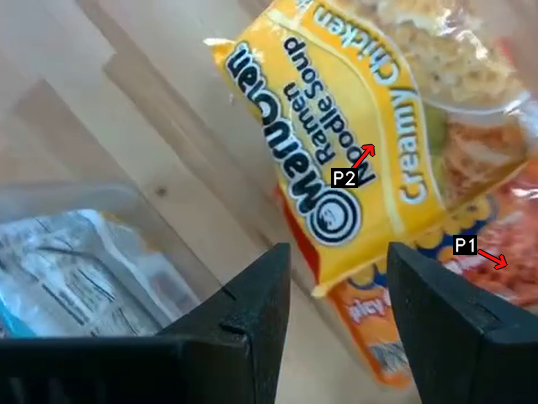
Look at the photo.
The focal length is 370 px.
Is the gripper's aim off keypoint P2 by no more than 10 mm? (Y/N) N
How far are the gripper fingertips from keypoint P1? 86 mm
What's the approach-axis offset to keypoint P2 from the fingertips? 42 mm
